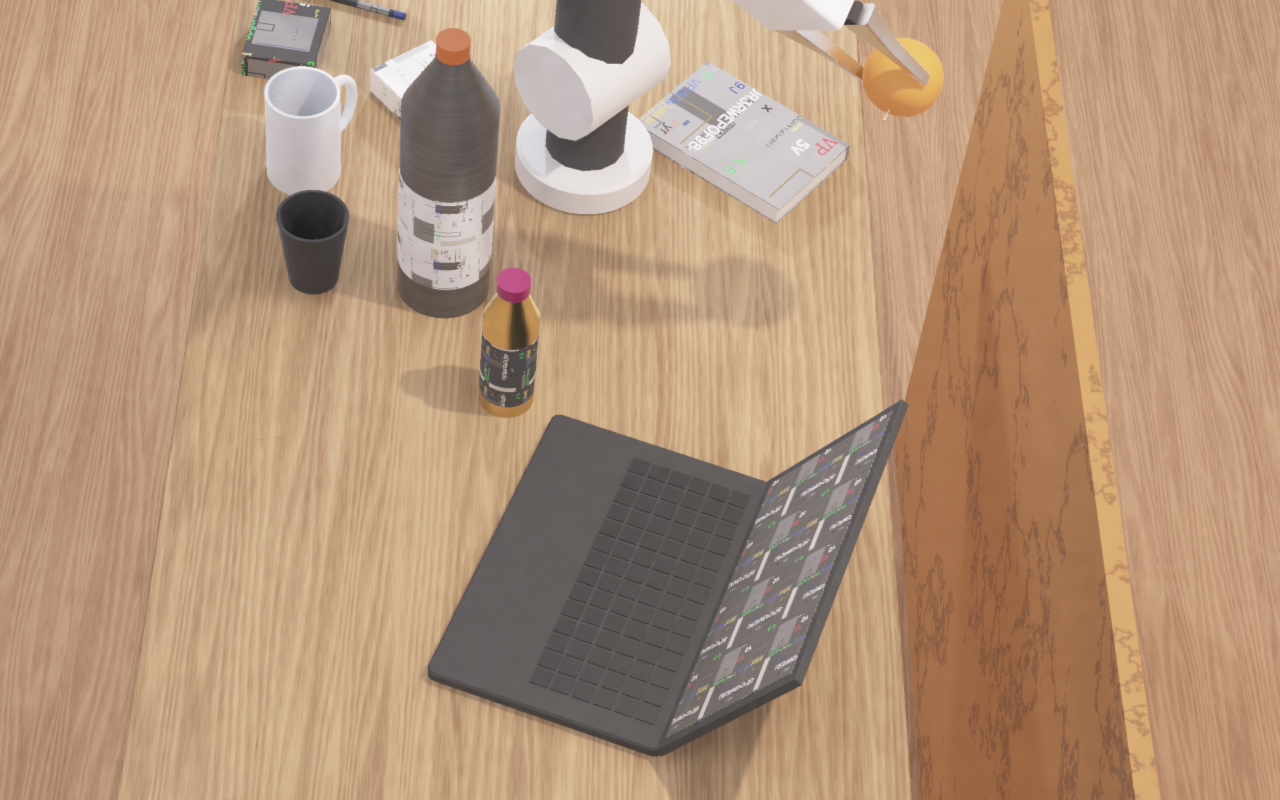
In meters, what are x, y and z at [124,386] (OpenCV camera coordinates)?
(-0.650, -0.017, 3.398)

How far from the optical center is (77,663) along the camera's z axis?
3125mm

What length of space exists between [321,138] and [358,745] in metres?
0.64

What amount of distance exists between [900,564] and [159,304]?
1012 mm

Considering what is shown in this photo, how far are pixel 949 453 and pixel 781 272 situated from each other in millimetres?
521

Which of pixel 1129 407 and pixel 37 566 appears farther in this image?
pixel 1129 407

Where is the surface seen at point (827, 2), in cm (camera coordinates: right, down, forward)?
(15.1, -32.0, 216.8)

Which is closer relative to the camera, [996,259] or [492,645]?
[492,645]

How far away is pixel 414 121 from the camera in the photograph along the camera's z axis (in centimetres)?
236.0

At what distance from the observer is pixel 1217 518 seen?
340.9cm

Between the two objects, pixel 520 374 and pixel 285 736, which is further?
pixel 520 374

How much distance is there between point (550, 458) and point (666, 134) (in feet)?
1.41

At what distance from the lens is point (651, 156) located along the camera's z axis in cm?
265.1

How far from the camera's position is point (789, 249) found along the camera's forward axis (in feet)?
8.62

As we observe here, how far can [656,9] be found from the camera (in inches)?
111.73

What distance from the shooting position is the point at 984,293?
9.484ft

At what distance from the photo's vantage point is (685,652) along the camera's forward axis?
2294 millimetres

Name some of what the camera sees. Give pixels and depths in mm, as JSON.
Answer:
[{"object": "bottle", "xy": [509, 347], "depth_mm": 2386}, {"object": "mug", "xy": [305, 128], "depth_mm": 2550}]
